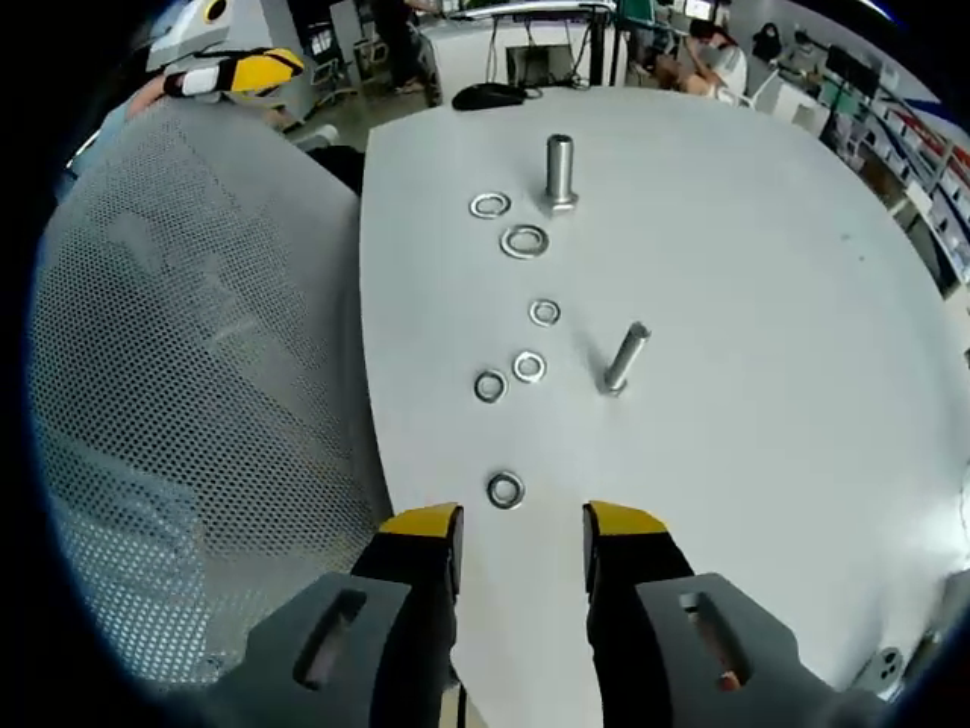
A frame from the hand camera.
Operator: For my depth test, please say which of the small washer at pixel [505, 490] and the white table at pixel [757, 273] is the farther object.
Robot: white table
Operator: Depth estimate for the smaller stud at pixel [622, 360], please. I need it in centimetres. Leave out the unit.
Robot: 14.2
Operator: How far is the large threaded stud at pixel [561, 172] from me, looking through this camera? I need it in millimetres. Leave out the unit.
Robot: 204
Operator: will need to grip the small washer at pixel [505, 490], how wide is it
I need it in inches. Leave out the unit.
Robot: 0.8
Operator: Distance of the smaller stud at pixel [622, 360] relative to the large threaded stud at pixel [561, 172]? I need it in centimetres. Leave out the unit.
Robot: 15.3
